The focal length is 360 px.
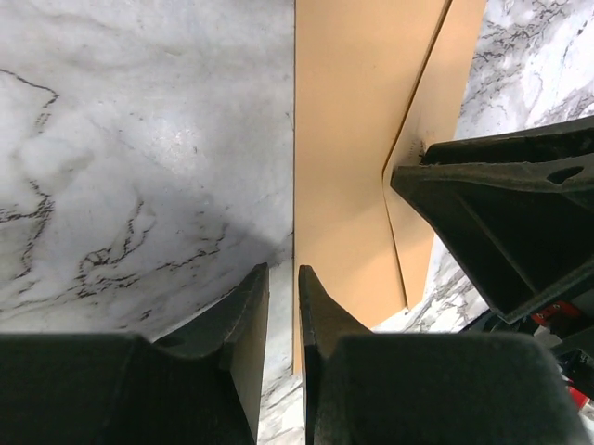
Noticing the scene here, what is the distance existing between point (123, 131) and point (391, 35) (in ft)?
0.352

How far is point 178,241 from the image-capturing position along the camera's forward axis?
124 mm

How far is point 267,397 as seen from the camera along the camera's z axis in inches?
7.80

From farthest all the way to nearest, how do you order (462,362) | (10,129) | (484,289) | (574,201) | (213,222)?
(484,289)
(213,222)
(574,201)
(10,129)
(462,362)

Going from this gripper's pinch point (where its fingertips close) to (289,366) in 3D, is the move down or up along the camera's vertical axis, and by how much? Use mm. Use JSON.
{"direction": "down", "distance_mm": 58}

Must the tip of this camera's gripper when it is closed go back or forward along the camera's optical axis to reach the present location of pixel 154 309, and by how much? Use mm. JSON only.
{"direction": "back", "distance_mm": 19}

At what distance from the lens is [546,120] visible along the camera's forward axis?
10.82 inches

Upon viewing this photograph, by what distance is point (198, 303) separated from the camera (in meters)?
0.141

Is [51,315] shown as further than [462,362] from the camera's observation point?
Yes

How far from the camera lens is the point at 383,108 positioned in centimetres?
15.8

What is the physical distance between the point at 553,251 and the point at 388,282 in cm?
10.5

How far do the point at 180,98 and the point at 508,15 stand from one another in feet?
0.595

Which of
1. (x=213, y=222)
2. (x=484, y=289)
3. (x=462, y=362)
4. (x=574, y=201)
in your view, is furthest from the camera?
(x=484, y=289)

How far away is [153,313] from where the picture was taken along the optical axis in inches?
5.14

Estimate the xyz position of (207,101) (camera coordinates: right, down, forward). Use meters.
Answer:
(-0.028, -0.038, 0.110)

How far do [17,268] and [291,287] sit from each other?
0.106m

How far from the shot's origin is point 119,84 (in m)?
0.094

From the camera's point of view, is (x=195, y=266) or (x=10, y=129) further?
(x=195, y=266)

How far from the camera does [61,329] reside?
11.2 cm

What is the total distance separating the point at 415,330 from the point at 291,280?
162 millimetres

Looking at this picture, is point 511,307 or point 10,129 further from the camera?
point 511,307

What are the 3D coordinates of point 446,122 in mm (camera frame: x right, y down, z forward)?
(78, -56, 194)

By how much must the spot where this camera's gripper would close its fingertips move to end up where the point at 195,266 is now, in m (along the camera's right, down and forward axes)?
(-0.032, -0.004, -0.016)

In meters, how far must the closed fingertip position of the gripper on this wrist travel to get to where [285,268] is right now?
0.014

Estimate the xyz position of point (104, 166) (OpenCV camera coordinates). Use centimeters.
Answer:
(-5.4, -1.7, 10.0)

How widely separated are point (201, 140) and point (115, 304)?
0.201 ft

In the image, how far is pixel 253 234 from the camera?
144mm
